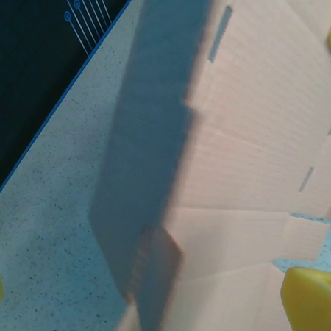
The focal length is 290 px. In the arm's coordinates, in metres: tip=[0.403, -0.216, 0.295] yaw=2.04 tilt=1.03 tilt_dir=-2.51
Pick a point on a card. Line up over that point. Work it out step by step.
Card: at (254, 147)
Where the gripper would land: (206, 326)
Error right in the picture ≈ 0.050 m
Error up in the picture ≈ 0.069 m
Picture right, in the arm's axes = (cos(yaw), sin(yaw)) = (cos(2.04), sin(2.04)) = (-0.452, 0.892)
Picture up, in the arm's axes = (-sin(yaw), cos(yaw)) = (-0.892, -0.452)
Move = error right * picture right + error up * picture up = 0.050 * (-0.452, 0.892) + 0.069 * (-0.892, -0.452) = (-0.084, 0.013) m
Goal = tip + move = (0.403, -0.216) + (-0.084, 0.013) = (0.319, -0.203) m
Length of the move = sqrt((-0.084)^2 + 0.013^2) = 0.085 m
Lined up before moving (within 0.02 m)? 0.085 >= 0.02, so no
